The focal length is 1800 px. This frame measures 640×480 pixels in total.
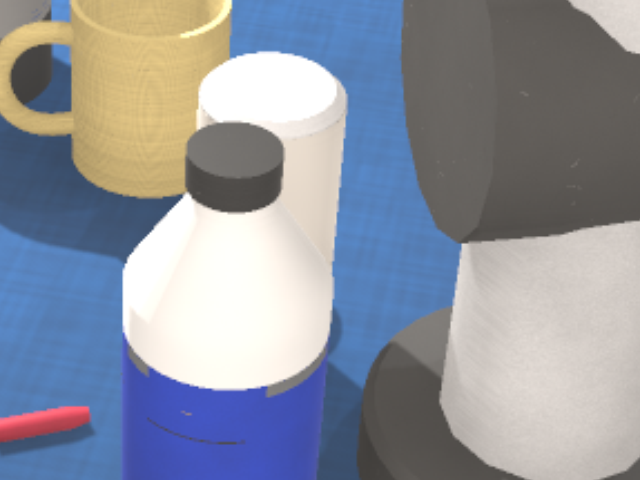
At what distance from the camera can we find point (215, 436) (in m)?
0.57

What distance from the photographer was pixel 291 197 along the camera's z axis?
639 mm

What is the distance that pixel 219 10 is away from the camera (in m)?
0.80

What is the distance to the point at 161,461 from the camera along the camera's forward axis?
1.935 ft

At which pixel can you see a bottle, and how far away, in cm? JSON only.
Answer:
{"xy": [224, 380], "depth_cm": 56.1}

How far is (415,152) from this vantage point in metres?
0.60

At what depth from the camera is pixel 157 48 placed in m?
0.76
